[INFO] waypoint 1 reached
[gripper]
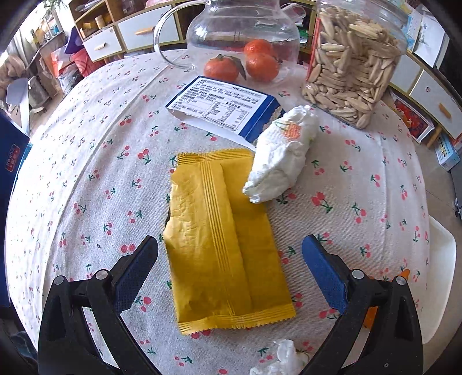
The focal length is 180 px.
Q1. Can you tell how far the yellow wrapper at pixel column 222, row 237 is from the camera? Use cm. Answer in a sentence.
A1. The depth of the yellow wrapper at pixel column 222, row 237 is 10.2 centimeters.

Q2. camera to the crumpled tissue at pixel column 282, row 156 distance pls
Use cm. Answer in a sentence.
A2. The camera sees the crumpled tissue at pixel column 282, row 156 at a depth of 10.7 centimeters.

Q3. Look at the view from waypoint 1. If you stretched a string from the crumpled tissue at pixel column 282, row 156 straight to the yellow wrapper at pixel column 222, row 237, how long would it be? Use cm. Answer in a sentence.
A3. The estimated distance from the yellow wrapper at pixel column 222, row 237 to the crumpled tissue at pixel column 282, row 156 is 6.2 centimeters.

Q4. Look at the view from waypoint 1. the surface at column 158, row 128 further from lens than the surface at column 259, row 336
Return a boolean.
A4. true

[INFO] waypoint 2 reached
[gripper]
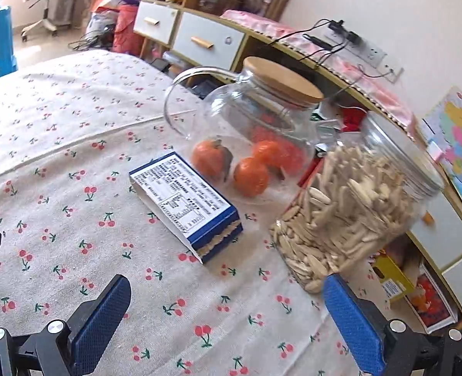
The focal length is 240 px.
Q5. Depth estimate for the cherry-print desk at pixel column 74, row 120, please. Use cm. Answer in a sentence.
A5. From the lens, the cherry-print desk at pixel column 74, row 120 is about 24.2 centimeters away.

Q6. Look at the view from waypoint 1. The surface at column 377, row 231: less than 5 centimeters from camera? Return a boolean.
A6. false

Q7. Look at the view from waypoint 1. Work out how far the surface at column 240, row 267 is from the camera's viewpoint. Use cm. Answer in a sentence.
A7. The surface at column 240, row 267 sits 9.6 centimeters from the camera.

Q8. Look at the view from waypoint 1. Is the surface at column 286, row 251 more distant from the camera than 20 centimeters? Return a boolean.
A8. false

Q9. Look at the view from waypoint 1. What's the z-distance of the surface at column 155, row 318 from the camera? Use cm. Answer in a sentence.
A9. The camera depth at the surface at column 155, row 318 is 9.5 centimeters.

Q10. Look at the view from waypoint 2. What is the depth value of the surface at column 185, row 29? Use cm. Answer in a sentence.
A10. Along the camera's viewing axis, the surface at column 185, row 29 is 85.6 centimeters out.

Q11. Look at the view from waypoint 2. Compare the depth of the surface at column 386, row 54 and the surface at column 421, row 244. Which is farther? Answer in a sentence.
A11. Of the surface at column 386, row 54 and the surface at column 421, row 244, the one with the larger depth is the surface at column 386, row 54.

